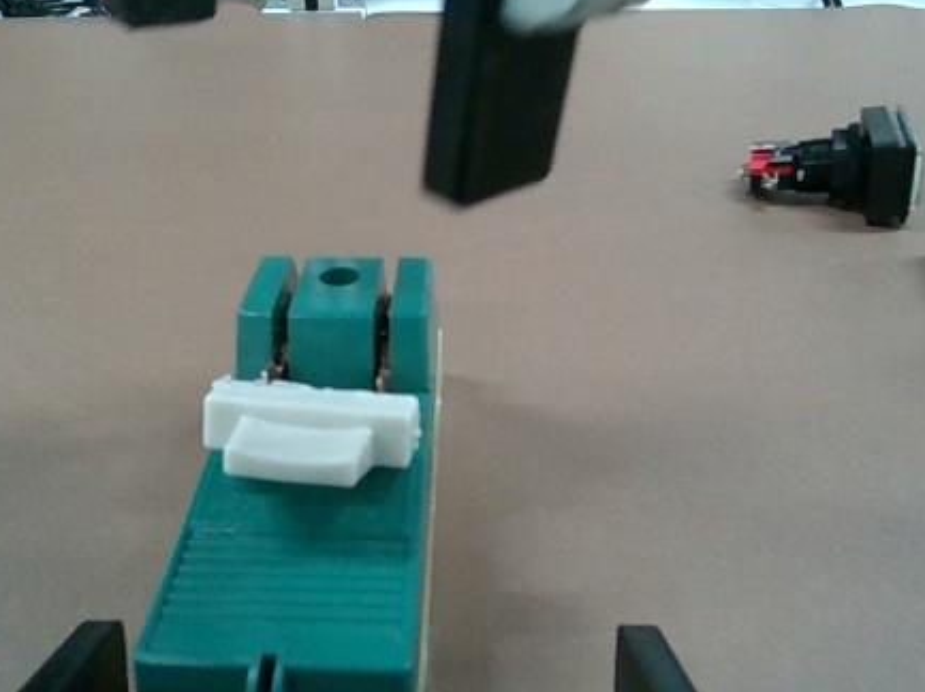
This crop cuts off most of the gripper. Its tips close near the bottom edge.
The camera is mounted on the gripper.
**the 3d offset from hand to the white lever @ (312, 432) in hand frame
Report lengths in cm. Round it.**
1 left, 5 up, 2 back

